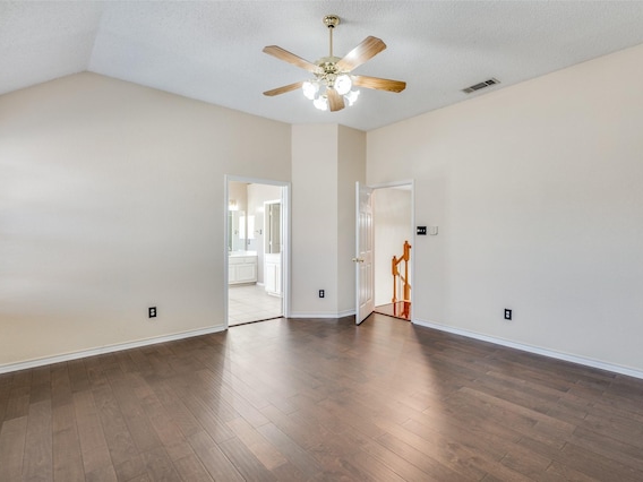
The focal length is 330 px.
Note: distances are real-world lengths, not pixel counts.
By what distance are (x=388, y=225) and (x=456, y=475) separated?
5217 millimetres

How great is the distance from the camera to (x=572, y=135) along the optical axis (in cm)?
332

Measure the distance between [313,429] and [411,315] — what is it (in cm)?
298

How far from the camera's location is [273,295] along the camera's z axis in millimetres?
6997

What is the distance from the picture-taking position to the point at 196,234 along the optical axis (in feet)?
14.2

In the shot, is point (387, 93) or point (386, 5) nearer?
point (386, 5)

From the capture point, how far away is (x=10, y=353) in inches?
128

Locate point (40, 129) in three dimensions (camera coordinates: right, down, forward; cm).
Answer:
(-279, -111, 334)

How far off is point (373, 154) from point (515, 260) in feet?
9.09

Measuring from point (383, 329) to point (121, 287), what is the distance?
332 centimetres

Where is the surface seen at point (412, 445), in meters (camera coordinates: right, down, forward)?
(0.58, 1.30, 2.07)

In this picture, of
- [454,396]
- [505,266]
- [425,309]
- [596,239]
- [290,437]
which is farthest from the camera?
[425,309]

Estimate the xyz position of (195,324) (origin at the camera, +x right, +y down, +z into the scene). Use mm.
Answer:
(-1645, 1087, 4343)

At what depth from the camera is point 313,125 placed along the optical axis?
5169 mm

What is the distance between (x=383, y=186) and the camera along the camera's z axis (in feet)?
17.3

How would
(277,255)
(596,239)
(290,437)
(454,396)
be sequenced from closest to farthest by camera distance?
1. (290,437)
2. (454,396)
3. (596,239)
4. (277,255)

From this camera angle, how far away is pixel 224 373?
3.18m

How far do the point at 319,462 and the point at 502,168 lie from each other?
11.9ft

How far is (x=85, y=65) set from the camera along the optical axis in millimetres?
3412

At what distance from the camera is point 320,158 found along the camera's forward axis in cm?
519

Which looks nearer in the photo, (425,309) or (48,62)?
(48,62)

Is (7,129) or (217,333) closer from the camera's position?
(7,129)

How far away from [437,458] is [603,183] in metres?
3.03
